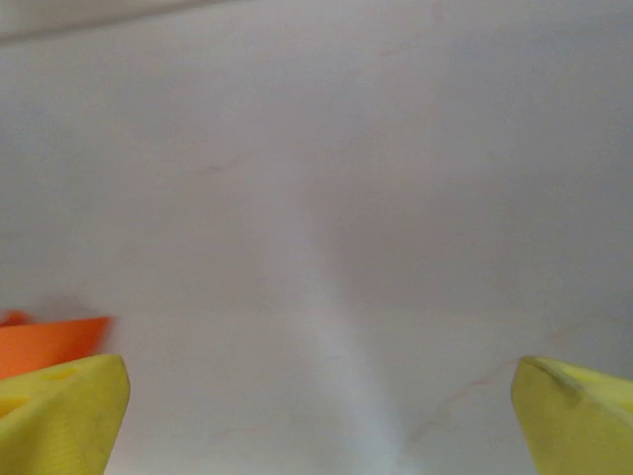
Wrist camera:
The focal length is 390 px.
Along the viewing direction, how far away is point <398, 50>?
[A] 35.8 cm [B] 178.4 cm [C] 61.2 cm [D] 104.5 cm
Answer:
A
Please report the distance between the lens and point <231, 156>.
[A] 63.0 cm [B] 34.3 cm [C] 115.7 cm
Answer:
B
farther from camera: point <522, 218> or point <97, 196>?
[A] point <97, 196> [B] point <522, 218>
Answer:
A
